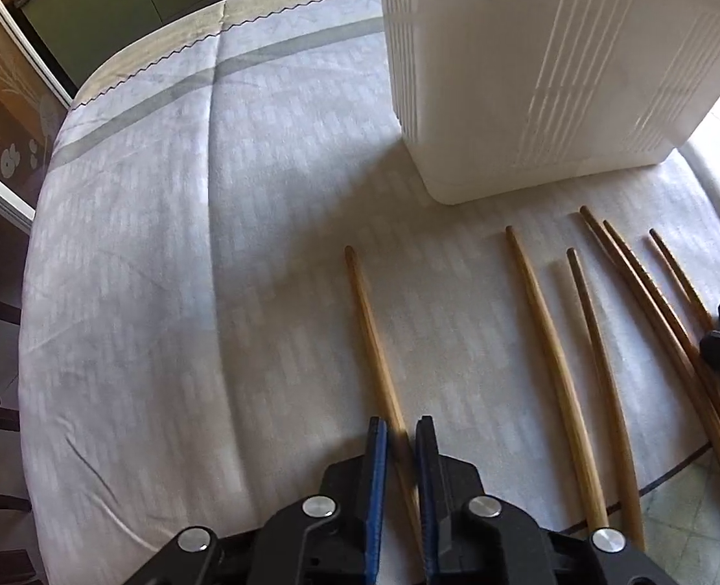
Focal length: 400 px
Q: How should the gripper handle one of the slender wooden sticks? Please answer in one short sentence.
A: It should close its jaws gently across the stick's narrow width and lift it steadily.
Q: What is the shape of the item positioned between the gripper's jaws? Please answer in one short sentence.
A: It is long, thin and straight, narrowing towards its far end.
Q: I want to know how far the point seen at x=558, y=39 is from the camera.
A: 78 mm
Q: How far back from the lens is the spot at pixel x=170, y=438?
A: 134 mm
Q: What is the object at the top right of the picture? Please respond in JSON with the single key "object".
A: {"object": "white ribbed container"}
